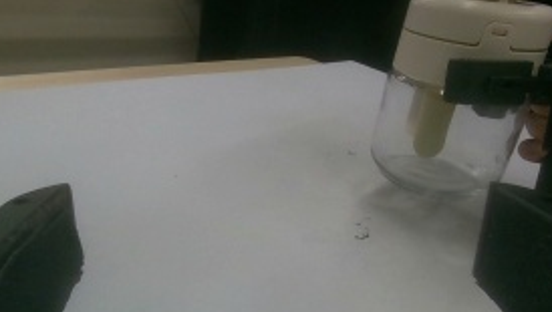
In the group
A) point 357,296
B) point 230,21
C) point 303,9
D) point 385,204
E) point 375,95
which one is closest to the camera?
point 357,296

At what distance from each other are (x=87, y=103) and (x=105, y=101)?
0.019 m

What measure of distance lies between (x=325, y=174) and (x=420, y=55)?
11.9 centimetres

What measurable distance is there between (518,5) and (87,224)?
0.260m

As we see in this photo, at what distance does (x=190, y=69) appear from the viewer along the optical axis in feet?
1.959

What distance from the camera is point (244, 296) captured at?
0.209 metres

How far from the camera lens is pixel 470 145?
0.272 metres

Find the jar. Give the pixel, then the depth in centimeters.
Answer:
(468, 37), 24.9 centimeters

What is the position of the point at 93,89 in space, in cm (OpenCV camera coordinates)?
(-17.6, -6.4, 40.8)

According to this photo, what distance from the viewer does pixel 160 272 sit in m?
0.210

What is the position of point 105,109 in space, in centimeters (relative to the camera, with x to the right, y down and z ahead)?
(-15.0, -4.1, 37.2)

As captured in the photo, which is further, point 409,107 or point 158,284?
point 409,107

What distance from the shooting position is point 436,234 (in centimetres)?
30.4

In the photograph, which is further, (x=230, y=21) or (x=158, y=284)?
(x=230, y=21)

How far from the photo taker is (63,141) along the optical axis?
1.004 feet

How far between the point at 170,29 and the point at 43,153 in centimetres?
157.8

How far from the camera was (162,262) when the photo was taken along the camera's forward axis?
217 millimetres

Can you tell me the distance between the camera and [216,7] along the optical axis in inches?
61.99
